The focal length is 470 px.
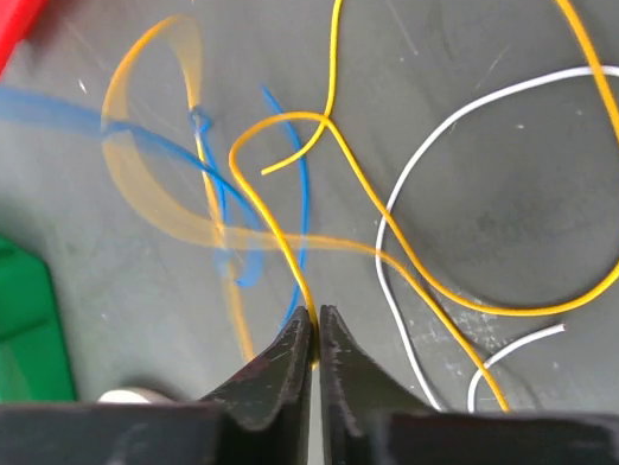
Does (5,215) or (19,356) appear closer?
(19,356)

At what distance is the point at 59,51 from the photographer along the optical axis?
279 millimetres

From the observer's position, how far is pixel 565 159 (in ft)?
0.392

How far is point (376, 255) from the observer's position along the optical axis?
167 mm

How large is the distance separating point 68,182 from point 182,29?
0.545 feet

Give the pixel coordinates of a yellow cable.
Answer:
(272, 221)

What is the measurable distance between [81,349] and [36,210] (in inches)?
4.65

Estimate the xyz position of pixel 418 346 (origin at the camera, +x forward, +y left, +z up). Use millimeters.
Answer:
(166, -40, -42)

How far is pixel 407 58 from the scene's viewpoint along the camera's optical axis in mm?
141

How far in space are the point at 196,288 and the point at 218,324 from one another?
0.023 metres

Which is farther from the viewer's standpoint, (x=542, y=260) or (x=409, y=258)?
(x=409, y=258)

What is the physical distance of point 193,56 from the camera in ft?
0.669

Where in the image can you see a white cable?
(418, 153)

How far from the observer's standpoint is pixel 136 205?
0.269m

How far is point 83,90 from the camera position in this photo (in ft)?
0.896

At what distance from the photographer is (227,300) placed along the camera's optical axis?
23.6 centimetres

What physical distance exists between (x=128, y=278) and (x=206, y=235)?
98mm

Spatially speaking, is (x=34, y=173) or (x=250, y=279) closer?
(x=250, y=279)

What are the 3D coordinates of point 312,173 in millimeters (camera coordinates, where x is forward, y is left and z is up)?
(178, -1, 22)
